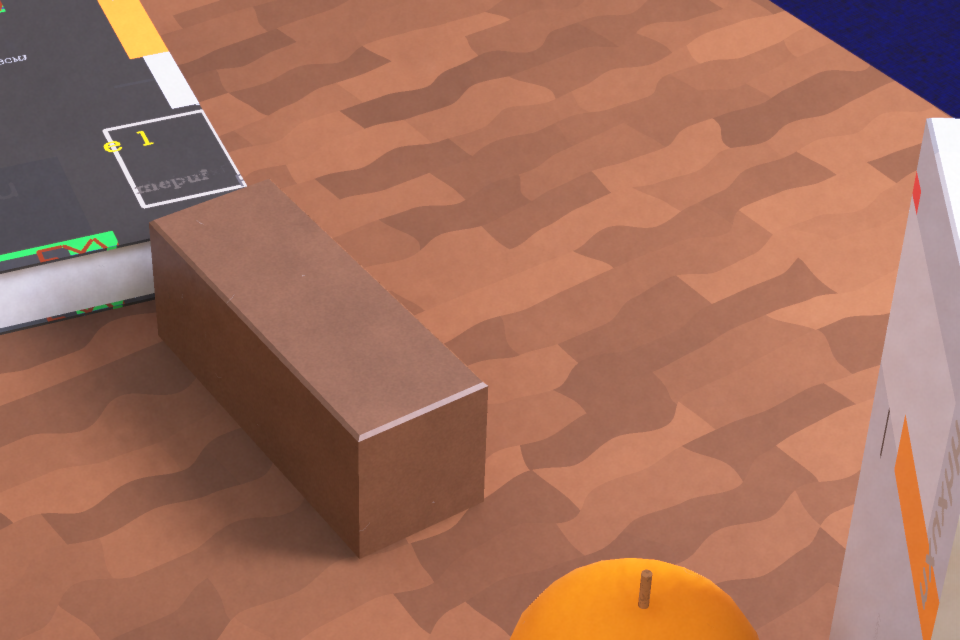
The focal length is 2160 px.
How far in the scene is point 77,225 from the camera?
0.66 metres

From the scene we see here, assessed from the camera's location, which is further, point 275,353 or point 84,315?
point 84,315

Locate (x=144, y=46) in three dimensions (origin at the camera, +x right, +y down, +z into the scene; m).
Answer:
(-0.114, -0.093, 0.737)

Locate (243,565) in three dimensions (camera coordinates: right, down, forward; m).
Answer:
(-0.063, 0.066, 0.580)

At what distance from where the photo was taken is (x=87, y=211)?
0.66 m

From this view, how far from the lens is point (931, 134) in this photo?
0.43 m

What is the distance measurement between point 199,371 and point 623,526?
0.13 metres

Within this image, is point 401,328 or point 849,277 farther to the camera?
point 849,277

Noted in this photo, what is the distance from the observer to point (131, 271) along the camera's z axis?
25.99 inches

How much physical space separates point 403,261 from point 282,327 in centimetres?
10.4

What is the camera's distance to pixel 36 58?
28.73 inches

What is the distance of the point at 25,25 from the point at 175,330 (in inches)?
6.46

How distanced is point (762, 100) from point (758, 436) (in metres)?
0.18

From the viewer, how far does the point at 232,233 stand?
0.62m

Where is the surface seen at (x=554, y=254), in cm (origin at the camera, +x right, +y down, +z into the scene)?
(2.4, -2.1, 69.1)

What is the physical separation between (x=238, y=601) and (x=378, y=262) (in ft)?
0.50

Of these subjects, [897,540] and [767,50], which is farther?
[767,50]

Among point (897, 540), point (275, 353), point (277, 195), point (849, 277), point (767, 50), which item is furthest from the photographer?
point (767, 50)

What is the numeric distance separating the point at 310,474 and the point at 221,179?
0.13 meters

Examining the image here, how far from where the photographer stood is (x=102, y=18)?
751mm

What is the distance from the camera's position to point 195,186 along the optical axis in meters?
0.67

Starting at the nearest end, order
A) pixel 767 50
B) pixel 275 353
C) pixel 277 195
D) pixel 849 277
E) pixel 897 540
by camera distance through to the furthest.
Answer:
pixel 897 540, pixel 275 353, pixel 277 195, pixel 849 277, pixel 767 50

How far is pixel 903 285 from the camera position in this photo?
451 millimetres
